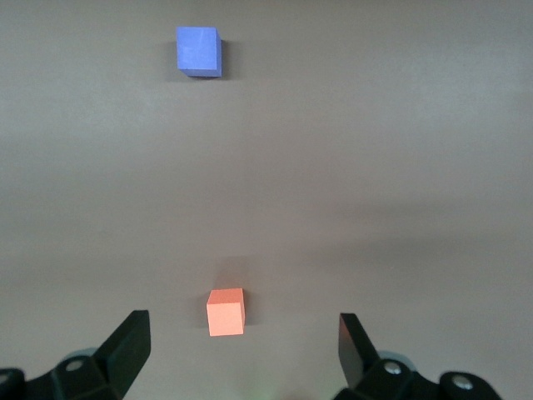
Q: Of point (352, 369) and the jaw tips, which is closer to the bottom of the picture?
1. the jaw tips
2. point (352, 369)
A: 2. point (352, 369)
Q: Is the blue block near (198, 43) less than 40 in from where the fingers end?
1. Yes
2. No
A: 1. Yes
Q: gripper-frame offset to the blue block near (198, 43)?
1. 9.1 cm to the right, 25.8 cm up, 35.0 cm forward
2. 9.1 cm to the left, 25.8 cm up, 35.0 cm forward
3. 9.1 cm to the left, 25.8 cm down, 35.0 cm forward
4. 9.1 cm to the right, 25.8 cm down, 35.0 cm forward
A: 2. 9.1 cm to the left, 25.8 cm up, 35.0 cm forward
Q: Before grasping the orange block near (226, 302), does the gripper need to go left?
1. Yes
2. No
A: 1. Yes
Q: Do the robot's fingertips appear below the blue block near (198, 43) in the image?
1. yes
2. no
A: 1. yes
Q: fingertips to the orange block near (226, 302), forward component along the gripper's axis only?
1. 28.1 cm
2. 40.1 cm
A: 2. 40.1 cm
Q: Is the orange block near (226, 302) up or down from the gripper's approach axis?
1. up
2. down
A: 2. down
